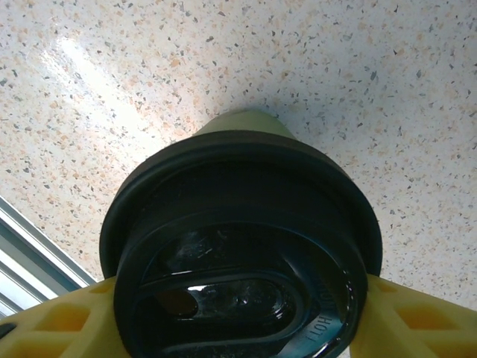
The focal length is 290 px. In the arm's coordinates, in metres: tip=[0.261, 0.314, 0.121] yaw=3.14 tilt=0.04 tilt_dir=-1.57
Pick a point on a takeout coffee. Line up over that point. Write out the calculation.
Takeout coffee: at (247, 224)
Going straight down, the gripper lands at: (243, 290)
Error right in the image ≈ 0.001 m
Error up in the image ≈ 0.031 m
Image right, in the arm's axes = (cos(yaw), sin(yaw)) = (cos(3.14), sin(3.14)) = (-1.000, 0.002)
Image up, in the arm's axes = (-sin(yaw), cos(yaw)) = (-0.002, -1.000)
Move = error right × image right + error up × image up = 0.001 × (-1.000, 0.002) + 0.031 × (-0.002, -1.000) = (-0.001, -0.031) m
New position = tip + move = (0.261, 0.314) + (-0.001, -0.031) = (0.260, 0.283) m
Length of the move = √((-0.001)² + (-0.031)²) = 0.031 m
Lined up to begin with (within 0.02 m)? 0.031 ≥ 0.02, so no
